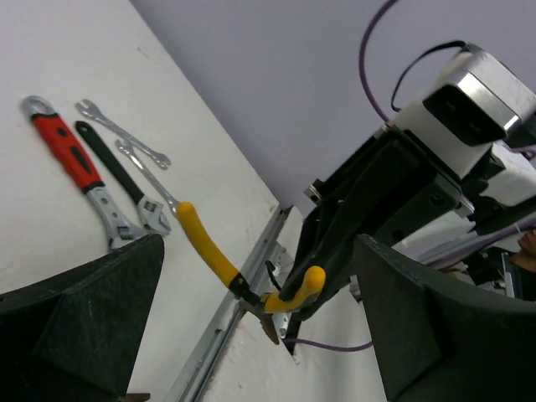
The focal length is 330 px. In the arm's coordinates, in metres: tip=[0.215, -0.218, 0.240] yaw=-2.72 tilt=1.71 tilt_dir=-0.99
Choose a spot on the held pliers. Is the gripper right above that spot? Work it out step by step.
Held pliers: at (209, 250)
Going straight down, the gripper lands at: (20, 390)
Gap right in the image ≈ 0.024 m
Gap up in the image ≈ 0.053 m
Image right, in the arm's axes = (cos(yaw), sin(yaw)) = (cos(-2.72), sin(-2.72)) = (-0.912, -0.409)
Image up, in the arm's axes = (-sin(yaw), cos(yaw)) = (0.409, -0.912)
Move = gap right × image right + gap up × image up = 0.024 × (-0.912, -0.409) + 0.053 × (0.409, -0.912) = (0.000, -0.058) m
Goal = tip + move = (0.215, -0.218) + (0.000, -0.058) = (0.215, -0.276) m
Distance to move = √(0.000² + (-0.058)²) = 0.058 m
Lined up (within 0.02 m)? 0.058 ≥ 0.02, so no
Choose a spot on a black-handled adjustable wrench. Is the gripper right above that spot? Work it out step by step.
Black-handled adjustable wrench: at (118, 170)
Going straight down, the gripper lands at: (20, 390)
Gap right in the image ≈ -0.031 m, after correcting for the viewing angle (in raw pixels, the point is right of the landing spot)
Gap up in the image ≈ 0.264 m
Image right, in the arm's axes = (cos(yaw), sin(yaw)) = (cos(-2.72), sin(-2.72)) = (-0.912, -0.409)
Image up, in the arm's axes = (-sin(yaw), cos(yaw)) = (0.409, -0.912)
Move = gap right × image right + gap up × image up = -0.031 × (-0.912, -0.409) + 0.264 × (0.409, -0.912) = (0.136, -0.228) m
Goal = tip + move = (0.215, -0.218) + (0.136, -0.228) = (0.351, -0.446) m
Distance to move = √(0.136² + (-0.228)²) = 0.265 m
Lined up (within 0.02 m)? 0.265 ≥ 0.02, so no
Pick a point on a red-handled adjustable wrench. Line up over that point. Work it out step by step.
Red-handled adjustable wrench: at (71, 159)
Going straight down, the gripper lands at: (20, 390)
Gap right in the image ≈ -0.080 m, after correcting for the viewing angle (in raw pixels, the point is right of the landing spot)
Gap up in the image ≈ 0.221 m
Image right, in the arm's axes = (cos(yaw), sin(yaw)) = (cos(-2.72), sin(-2.72)) = (-0.912, -0.409)
Image up, in the arm's axes = (-sin(yaw), cos(yaw)) = (0.409, -0.912)
Move = gap right × image right + gap up × image up = -0.080 × (-0.912, -0.409) + 0.221 × (0.409, -0.912) = (0.163, -0.169) m
Goal = tip + move = (0.215, -0.218) + (0.163, -0.169) = (0.378, -0.387) m
Distance to move = √(0.163² + (-0.169)²) = 0.235 m
Lined up before the move (within 0.02 m)? 0.235 ≥ 0.02, so no
